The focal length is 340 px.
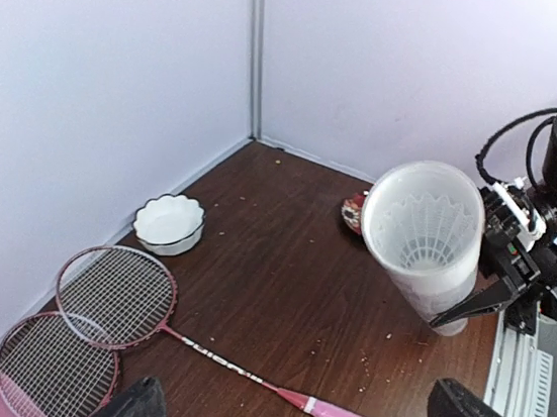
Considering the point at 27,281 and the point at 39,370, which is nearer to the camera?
the point at 39,370

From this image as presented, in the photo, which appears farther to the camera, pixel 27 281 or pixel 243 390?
pixel 27 281

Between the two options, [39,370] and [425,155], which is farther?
[425,155]

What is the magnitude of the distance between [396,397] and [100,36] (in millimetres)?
722

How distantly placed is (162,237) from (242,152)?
0.348m

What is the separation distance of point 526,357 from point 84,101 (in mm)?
866

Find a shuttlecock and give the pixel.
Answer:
[425, 230]

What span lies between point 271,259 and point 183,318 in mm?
189

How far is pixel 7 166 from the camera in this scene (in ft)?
1.322

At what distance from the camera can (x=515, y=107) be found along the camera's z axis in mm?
565

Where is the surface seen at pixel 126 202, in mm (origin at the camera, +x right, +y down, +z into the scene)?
(-314, -15, 658)

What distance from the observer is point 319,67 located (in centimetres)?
77.0

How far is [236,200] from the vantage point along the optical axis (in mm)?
728

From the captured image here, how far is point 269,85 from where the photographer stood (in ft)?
2.880

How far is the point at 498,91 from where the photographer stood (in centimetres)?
57.0

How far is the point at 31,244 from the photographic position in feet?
1.576

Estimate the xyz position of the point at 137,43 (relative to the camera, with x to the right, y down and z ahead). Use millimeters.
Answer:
(-257, -300, 536)

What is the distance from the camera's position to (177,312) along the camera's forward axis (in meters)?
0.511
